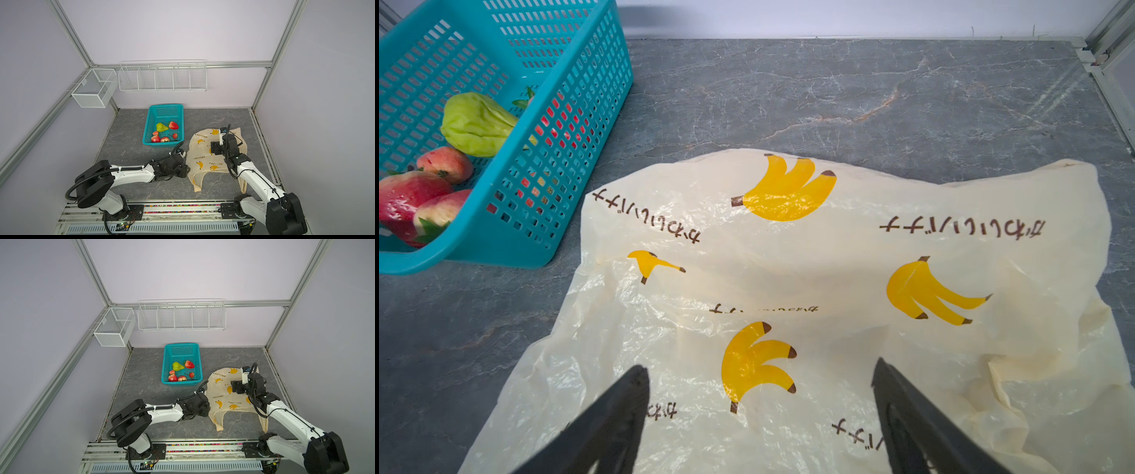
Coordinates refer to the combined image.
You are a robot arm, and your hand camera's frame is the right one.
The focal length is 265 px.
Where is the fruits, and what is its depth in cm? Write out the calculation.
Pixel: (478, 124)
Edges: (457, 148), (491, 98)
Apparent size = √((491 − 457)² + (148 − 98)²) = 60 px
Real size ≈ 6.8 cm
Distance from the camera = focal length × real size / apparent size = 265 × 6.8 / 60 = 30.0 cm
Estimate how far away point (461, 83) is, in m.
0.353
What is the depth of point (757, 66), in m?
0.376
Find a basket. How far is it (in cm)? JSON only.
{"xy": [543, 205], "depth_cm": 24.5}
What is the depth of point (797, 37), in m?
0.401
